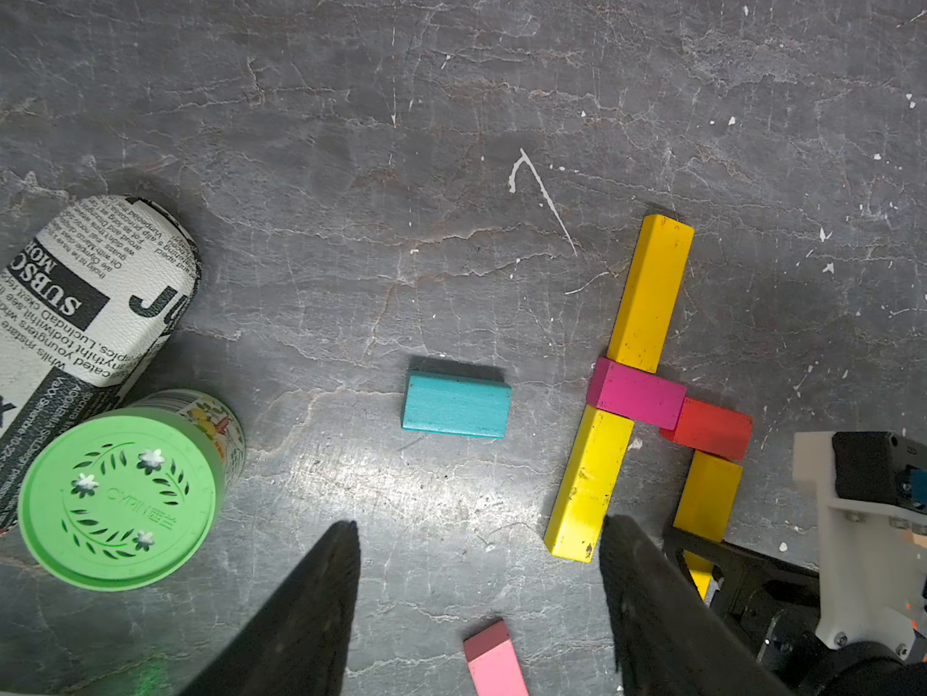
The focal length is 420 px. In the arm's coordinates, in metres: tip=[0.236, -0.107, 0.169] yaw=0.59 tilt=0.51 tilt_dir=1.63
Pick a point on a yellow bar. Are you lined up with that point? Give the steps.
Yellow bar: at (712, 484)
Spot straight below the gripper: (411, 398)
Offset right in the picture ≈ 0.200 m
Offset up in the picture ≈ -0.068 m
Picture right, in the arm's axes = (cos(yaw), sin(yaw)) = (cos(0.59), sin(0.59)) = (0.831, 0.556)
Picture up, in the arm's axes = (-sin(yaw), cos(yaw)) = (-0.556, 0.831)
Move = offset right · picture right + offset up · picture up = 0.200 · (0.831, 0.556) + (-0.068) · (-0.556, 0.831) = (0.204, 0.055) m
New position = tip + move = (0.236, -0.107) + (0.204, 0.055) = (0.440, -0.052) m
Distance to move = √(0.204² + 0.055²) = 0.211 m
Lined up (within 0.02 m)? 0.211 ≥ 0.02, so no
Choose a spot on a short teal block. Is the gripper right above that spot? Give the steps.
Short teal block: at (451, 405)
Spot straight below the gripper: (411, 398)
Offset right in the picture ≈ 0.022 m
Offset up in the picture ≈ -0.005 m
Picture right, in the arm's axes = (cos(yaw), sin(yaw)) = (cos(0.59), sin(0.59)) = (0.831, 0.556)
Picture up, in the arm's axes = (-sin(yaw), cos(yaw)) = (-0.556, 0.831)
Move = offset right · picture right + offset up · picture up = 0.022 · (0.831, 0.556) + (-0.005) · (-0.556, 0.831) = (0.021, 0.008) m
New position = tip + move = (0.236, -0.107) + (0.021, 0.008) = (0.257, -0.099) m
Distance to move = √(0.021² + 0.008²) = 0.022 m
Lined up (within 0.02 m)? 0.022 ≥ 0.02, so no
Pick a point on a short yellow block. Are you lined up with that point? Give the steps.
Short yellow block: at (602, 439)
Spot straight below the gripper: (411, 398)
Offset right in the picture ≈ 0.118 m
Offset up in the picture ≈ -0.032 m
Picture right, in the arm's axes = (cos(yaw), sin(yaw)) = (cos(0.59), sin(0.59)) = (0.831, 0.556)
Picture up, in the arm's axes = (-sin(yaw), cos(yaw)) = (-0.556, 0.831)
Move = offset right · picture right + offset up · picture up = 0.118 · (0.831, 0.556) + (-0.032) · (-0.556, 0.831) = (0.116, 0.039) m
New position = tip + move = (0.236, -0.107) + (0.116, 0.039) = (0.352, -0.068) m
Distance to move = √(0.116² + 0.039²) = 0.122 m
Lined up (within 0.02 m)? 0.122 ≥ 0.02, so no
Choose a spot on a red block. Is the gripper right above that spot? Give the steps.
Red block: at (712, 428)
Spot straight below the gripper: (411, 398)
Offset right in the picture ≈ 0.199 m
Offset up in the picture ≈ -0.032 m
Picture right, in the arm's axes = (cos(yaw), sin(yaw)) = (cos(0.59), sin(0.59)) = (0.831, 0.556)
Picture up, in the arm's axes = (-sin(yaw), cos(yaw)) = (-0.556, 0.831)
Move = offset right · picture right + offset up · picture up = 0.199 · (0.831, 0.556) + (-0.032) · (-0.556, 0.831) = (0.183, 0.084) m
New position = tip + move = (0.236, -0.107) + (0.183, 0.084) = (0.419, -0.023) m
Distance to move = √(0.183² + 0.084²) = 0.201 m
Lined up (within 0.02 m)? 0.201 ≥ 0.02, so no
